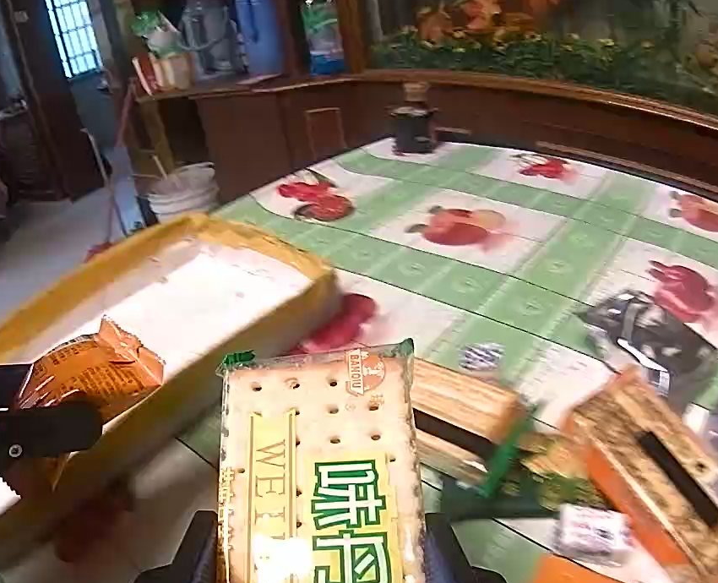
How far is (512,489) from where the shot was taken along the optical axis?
0.218 meters

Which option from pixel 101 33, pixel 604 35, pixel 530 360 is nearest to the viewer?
pixel 530 360

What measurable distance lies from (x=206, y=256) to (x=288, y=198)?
0.138 meters

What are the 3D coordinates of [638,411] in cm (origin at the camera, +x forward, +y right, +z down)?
(22.4, 13.8, 5.2)

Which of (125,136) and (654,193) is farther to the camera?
(125,136)

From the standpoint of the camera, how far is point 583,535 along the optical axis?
0.185 metres

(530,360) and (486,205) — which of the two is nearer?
(530,360)

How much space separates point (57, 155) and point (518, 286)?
3.806 metres

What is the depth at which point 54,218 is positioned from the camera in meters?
3.162

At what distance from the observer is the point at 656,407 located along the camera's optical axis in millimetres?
225

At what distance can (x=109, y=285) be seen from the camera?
409mm

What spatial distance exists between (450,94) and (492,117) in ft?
0.430

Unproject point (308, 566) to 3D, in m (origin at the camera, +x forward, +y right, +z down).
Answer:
(0.094, -0.010, 0.055)

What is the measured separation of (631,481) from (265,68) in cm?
172.5

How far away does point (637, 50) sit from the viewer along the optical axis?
1.041 meters

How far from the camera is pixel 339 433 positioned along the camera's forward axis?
11.5cm

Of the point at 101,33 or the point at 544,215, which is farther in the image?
the point at 101,33

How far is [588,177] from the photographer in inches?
22.06

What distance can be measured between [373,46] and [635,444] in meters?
1.502

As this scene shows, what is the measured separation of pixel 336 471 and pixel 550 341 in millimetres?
247

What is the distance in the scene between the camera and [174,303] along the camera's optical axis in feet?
1.330

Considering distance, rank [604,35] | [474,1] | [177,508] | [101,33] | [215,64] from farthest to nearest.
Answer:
[101,33]
[215,64]
[474,1]
[604,35]
[177,508]

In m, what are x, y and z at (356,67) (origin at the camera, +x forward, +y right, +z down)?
(1.486, 0.002, -0.689)
